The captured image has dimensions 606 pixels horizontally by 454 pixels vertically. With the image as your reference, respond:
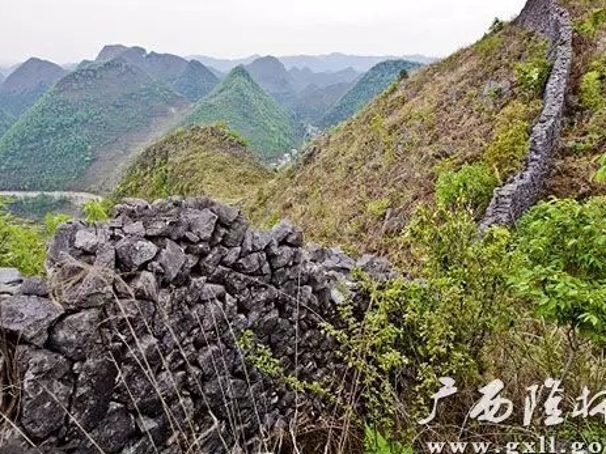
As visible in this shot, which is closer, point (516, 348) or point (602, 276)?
point (602, 276)

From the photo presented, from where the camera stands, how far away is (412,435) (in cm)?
284

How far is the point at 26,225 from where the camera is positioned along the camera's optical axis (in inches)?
230

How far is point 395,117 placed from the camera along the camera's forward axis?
16.5 meters

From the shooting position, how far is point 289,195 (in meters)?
16.8

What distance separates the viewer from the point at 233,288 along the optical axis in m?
3.90

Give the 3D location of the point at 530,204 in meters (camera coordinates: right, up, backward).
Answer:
(3.88, 0.38, -9.00)

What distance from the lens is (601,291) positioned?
2.48 metres

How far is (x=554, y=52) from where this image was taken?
1318 centimetres

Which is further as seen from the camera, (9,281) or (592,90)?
(592,90)

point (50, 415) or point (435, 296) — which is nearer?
point (50, 415)

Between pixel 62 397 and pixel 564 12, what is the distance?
16391 millimetres

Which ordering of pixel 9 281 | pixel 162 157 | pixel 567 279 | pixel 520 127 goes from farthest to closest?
1. pixel 162 157
2. pixel 520 127
3. pixel 9 281
4. pixel 567 279

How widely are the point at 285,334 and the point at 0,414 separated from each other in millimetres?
2114

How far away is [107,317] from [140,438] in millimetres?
840

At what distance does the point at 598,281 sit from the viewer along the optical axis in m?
2.68

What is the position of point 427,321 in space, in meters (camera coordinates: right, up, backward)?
(0.74, -0.56, -3.16)

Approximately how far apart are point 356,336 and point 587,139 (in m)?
9.41

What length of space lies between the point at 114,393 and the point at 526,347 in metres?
2.67

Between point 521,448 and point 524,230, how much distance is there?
1470 mm

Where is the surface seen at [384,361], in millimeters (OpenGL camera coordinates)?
(436, -723, -2841)

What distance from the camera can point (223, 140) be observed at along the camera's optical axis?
3804 cm

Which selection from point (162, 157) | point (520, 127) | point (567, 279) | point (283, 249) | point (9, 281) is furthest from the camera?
point (162, 157)
